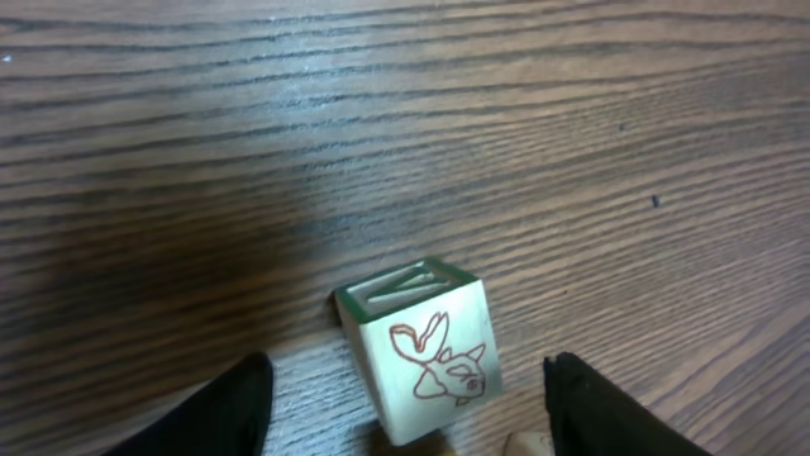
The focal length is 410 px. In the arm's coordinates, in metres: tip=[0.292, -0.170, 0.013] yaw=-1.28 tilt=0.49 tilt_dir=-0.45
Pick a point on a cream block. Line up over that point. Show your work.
Cream block: pixel (424, 361)
Spot straight below the gripper: (402, 374)
Gap right in the image ≈ 0.003 m
Gap up in the image ≈ 0.005 m
Image right, in the arm's axes = (cos(yaw), sin(yaw)) = (cos(-1.28), sin(-1.28)) = (0.287, -0.958)
Image up, in the arm's axes = (-sin(yaw), cos(yaw)) = (0.958, 0.287)
Move = gap right · image right + gap up · image up = 0.003 · (0.287, -0.958) + 0.005 · (0.958, 0.287) = (0.006, -0.001) m
Goal = tip + move = (0.292, -0.170) + (0.006, -0.001) = (0.298, -0.171) m
Distance to move = √(0.006² + (-0.001)²) = 0.006 m
Lined up before the move (within 0.02 m)? 0.006 < 0.02, so yes
